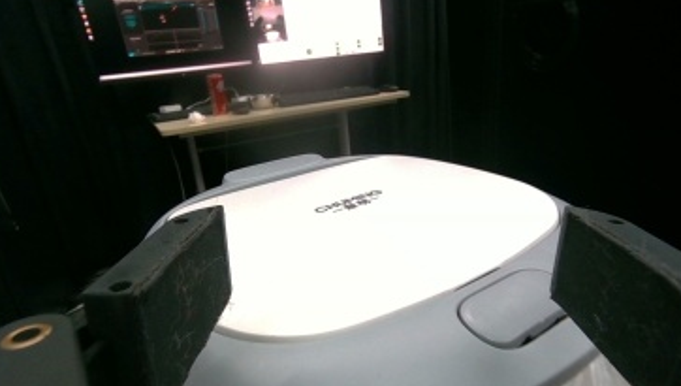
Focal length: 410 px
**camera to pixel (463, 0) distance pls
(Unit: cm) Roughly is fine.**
Close to 141 centimeters.

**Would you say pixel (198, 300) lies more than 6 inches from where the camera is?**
No

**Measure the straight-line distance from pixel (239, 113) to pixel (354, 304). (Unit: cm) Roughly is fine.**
Estimated: 148 centimeters.

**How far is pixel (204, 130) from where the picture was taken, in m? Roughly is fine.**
Depth: 1.41 meters.

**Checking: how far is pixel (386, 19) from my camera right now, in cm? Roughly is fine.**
Its depth is about 191 centimeters.

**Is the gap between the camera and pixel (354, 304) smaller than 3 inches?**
No

